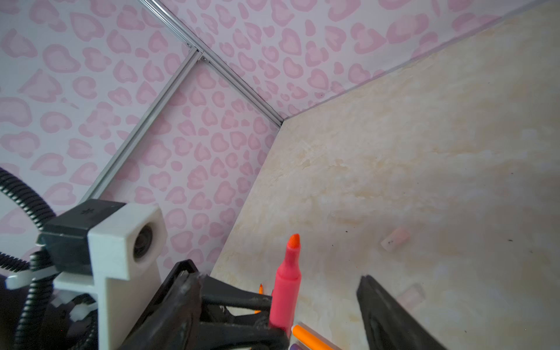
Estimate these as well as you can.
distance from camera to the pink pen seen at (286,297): 0.11 metres
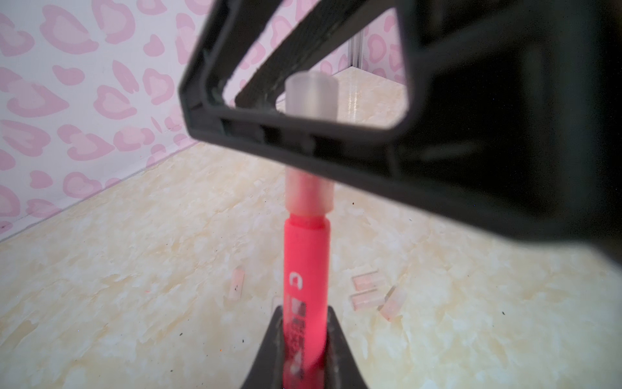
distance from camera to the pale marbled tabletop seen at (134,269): 0.34 metres
